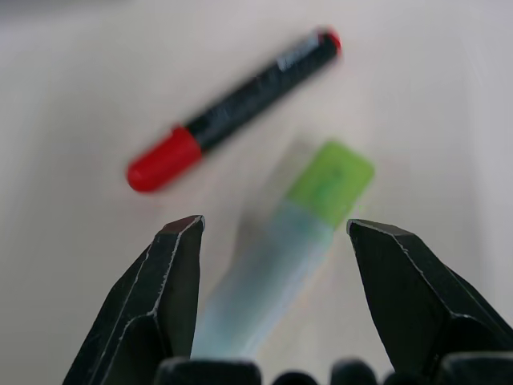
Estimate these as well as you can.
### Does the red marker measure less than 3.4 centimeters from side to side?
yes

